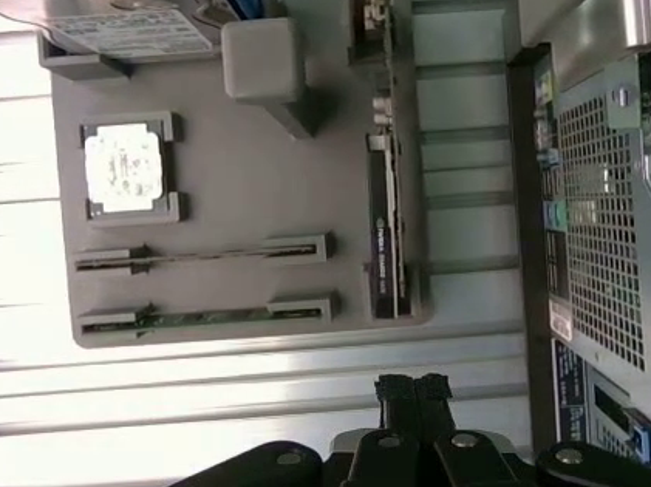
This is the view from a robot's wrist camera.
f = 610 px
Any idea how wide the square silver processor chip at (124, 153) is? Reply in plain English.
roughly 0.045 meters
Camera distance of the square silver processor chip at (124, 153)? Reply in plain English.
Around 0.347 meters.
